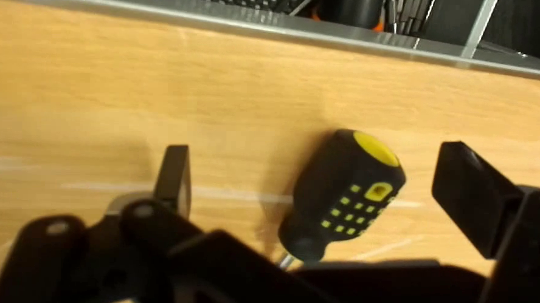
The estimate for the length of the screwdriver seen at [337, 200] is 0.067 metres.
The screwdriver seen at [337, 200] has a depth from the camera of 0.186 metres.
Edge to edge, the screwdriver seen at [337, 200] spans 0.039 metres.
